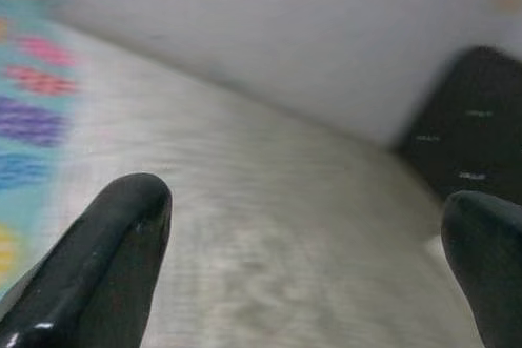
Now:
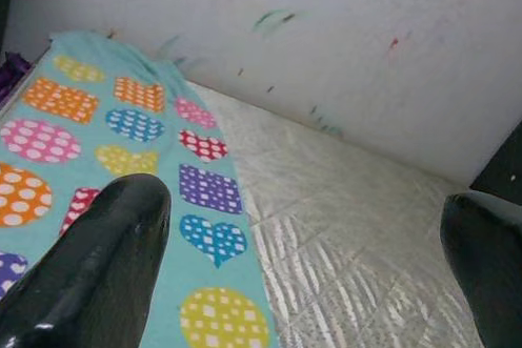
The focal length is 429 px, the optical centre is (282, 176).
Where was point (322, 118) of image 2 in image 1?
[219, 70]
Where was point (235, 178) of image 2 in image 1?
[68, 114]
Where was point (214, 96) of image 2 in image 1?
[85, 39]
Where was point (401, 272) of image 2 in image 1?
[259, 219]
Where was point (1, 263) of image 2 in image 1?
out of view
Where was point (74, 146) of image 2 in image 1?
out of view
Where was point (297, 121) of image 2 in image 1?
[192, 74]
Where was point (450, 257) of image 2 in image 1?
on the gripper
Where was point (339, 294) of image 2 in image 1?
hidden
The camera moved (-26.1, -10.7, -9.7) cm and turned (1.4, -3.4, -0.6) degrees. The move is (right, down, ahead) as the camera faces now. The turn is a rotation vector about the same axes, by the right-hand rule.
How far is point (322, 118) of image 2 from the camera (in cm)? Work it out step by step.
Same point in image 1: (219, 70)
Lens distortion: small
Without the rotation = (219, 70) rotated by (-1.4, 3.4, 0.6) degrees = (246, 81)
Disparity in x = 246 - 322 = -76 px
Pixels from centre = 246 - 282 = -36 px
Depth = (focal length * move right - pixels from centre * move ahead) / disparity = (429 * (-26.1) - (-36) * (-9.7)) / (-76) = (-11196.9 - 349.2) / (-76) = -11546.1 / (-76) = 151.9 cm
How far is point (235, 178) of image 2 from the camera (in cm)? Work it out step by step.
Same point in image 1: (68, 114)
Lens distortion: small
Without the rotation = (68, 114) rotated by (-1.4, 3.4, 0.6) degrees = (100, 124)
Disparity in x = 100 - 235 = -135 px
Pixels from centre = 100 - 282 = -182 px
Depth = (focal length * move right - pixels from centre * move ahead) / disparity = (429 * (-26.1) - (-182) * (-9.7)) / (-135) = (-11196.9 - 1765.4) / (-135) = -12962.3 / (-135) = 96.0 cm
